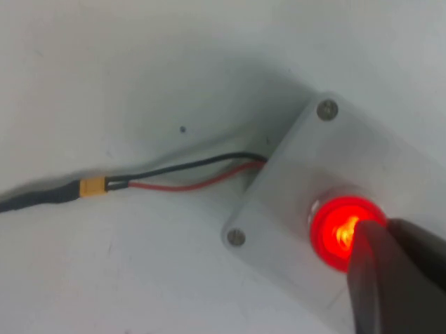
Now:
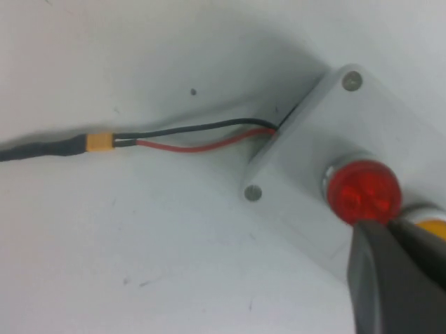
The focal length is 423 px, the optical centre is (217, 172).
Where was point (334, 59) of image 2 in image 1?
[323, 84]
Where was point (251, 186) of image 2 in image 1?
[234, 230]
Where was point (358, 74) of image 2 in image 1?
[333, 101]
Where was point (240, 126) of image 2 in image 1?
[232, 161]
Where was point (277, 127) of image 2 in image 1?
[267, 160]
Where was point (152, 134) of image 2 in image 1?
[144, 175]
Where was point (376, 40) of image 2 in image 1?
[365, 61]
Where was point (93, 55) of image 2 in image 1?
[81, 101]
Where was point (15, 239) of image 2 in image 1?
[19, 290]
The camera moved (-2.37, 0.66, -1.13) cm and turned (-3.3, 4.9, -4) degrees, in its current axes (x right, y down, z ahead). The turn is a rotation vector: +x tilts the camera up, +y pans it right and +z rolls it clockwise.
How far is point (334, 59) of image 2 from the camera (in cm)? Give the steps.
In image 1: (323, 84)
Lens distortion: small
With the camera's turn undone = (323, 84) rotated by (3.3, -4.9, 4) degrees = (293, 66)
Parallax in x = 293 - 334 = -41 px
Pixels from centre = 293 - 217 = 76 px
Depth = (focal length · move right - pixels from centre · move ahead) / parallax = (423 · (-2.37) - 76 · (-1.13)) / (-41) = (-1002.51 - (-85.88)) / (-41) = -916.63 / (-41) = 22.4 cm
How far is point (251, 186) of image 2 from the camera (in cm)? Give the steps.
In image 1: (234, 230)
Lens distortion: small
With the camera's turn undone = (234, 230) rotated by (3.3, -4.9, 4) degrees = (195, 205)
Parallax in x = 195 - 251 = -56 px
Pixels from centre = 195 - 217 = -22 px
Depth = (focal length · move right - pixels from centre · move ahead) / parallax = (423 · (-2.37) - (-22) · (-1.13)) / (-56) = (-1002.51 - 24.86) / (-56) = -1027.37 / (-56) = 18.3 cm
